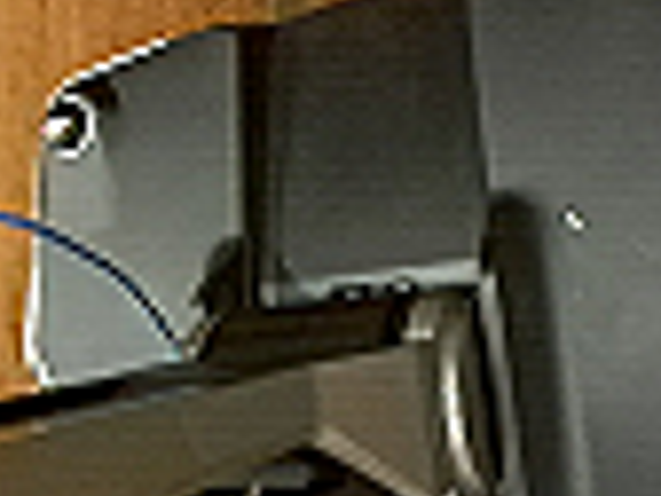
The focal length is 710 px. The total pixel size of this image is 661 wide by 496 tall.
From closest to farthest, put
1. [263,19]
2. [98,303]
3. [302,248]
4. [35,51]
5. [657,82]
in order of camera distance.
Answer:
1. [657,82]
2. [302,248]
3. [98,303]
4. [263,19]
5. [35,51]

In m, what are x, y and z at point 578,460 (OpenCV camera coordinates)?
(0.137, 0.118, 0.392)

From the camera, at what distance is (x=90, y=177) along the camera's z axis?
2.026 feet

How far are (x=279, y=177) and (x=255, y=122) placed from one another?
48 mm

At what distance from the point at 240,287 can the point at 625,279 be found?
0.889 ft

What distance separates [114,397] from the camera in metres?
0.220

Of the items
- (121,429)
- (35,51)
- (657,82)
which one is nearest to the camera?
(121,429)

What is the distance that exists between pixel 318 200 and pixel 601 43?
226 mm

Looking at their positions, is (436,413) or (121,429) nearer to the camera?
(121,429)

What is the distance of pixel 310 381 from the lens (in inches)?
11.19

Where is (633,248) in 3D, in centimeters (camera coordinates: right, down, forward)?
(17.1, 0.0, 39.4)

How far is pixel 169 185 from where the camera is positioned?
0.576 metres

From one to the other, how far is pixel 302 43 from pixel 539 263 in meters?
0.276

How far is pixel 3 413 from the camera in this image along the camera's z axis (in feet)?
0.712

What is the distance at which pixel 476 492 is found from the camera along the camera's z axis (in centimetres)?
37.1

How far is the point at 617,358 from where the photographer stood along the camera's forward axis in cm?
39.0

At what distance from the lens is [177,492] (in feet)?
0.695

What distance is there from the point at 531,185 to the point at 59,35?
2.818 ft

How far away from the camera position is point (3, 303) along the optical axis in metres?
1.098

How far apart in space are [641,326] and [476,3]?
228 millimetres

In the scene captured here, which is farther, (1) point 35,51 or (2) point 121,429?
(1) point 35,51

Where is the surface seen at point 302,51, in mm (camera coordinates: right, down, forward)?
(-22, -159, 569)

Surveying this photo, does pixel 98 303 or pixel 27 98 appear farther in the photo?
pixel 27 98
